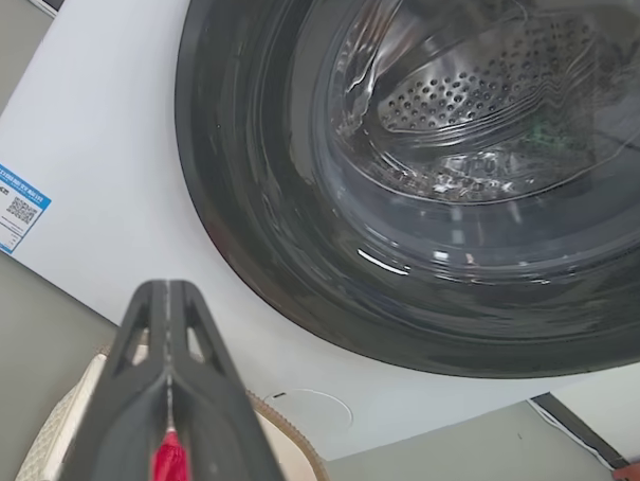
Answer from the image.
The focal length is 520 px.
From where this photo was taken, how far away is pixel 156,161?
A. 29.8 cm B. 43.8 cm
B. 43.8 cm
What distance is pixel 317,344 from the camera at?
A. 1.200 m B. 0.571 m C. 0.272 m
B. 0.571 m
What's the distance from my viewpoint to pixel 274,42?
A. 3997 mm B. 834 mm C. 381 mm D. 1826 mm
C. 381 mm
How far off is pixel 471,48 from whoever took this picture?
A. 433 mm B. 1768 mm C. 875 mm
A. 433 mm
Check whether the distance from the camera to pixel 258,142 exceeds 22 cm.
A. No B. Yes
B. Yes
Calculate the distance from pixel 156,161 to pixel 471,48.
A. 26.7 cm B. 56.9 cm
A. 26.7 cm
